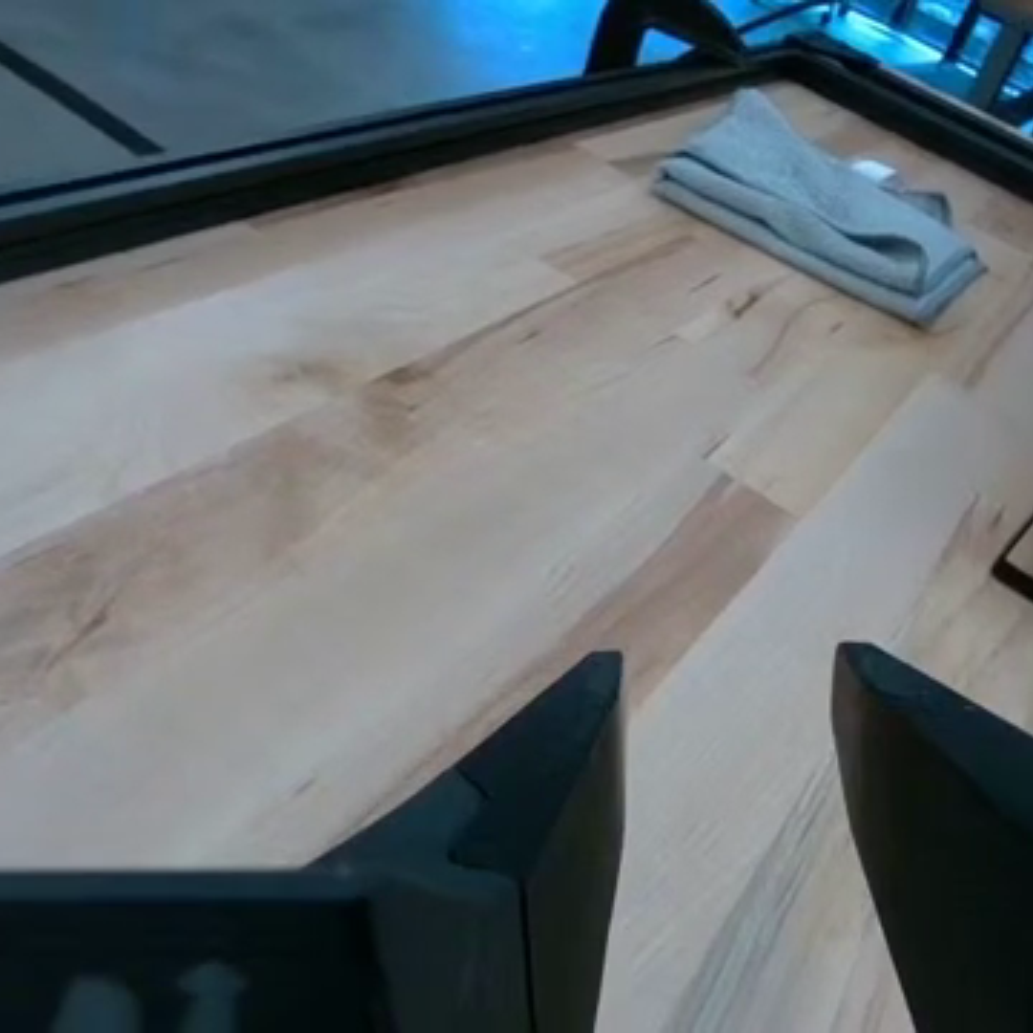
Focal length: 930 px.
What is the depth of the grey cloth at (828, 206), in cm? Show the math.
True span ≈ 16.2 cm
Edge pixels: (697, 139), (973, 280)
Span in the image = sqrt((973 - 697)^2 + (280 - 139)^2) = 310 px
Depth = focal length * true span / span in the image = 930 * 16.2 / 310 = 48.6 cm
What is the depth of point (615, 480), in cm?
29.4
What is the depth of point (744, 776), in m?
0.226
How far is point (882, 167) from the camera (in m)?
0.591
